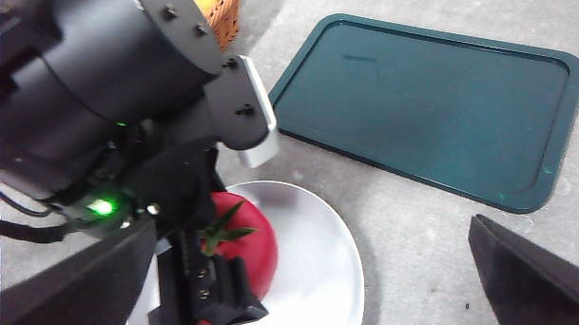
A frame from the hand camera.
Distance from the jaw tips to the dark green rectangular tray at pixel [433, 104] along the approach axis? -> 266 mm
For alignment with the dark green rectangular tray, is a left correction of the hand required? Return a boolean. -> false
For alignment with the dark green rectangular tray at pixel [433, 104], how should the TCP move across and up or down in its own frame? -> right 110 mm; down 49 mm
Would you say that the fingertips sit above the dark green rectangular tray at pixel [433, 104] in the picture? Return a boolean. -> false
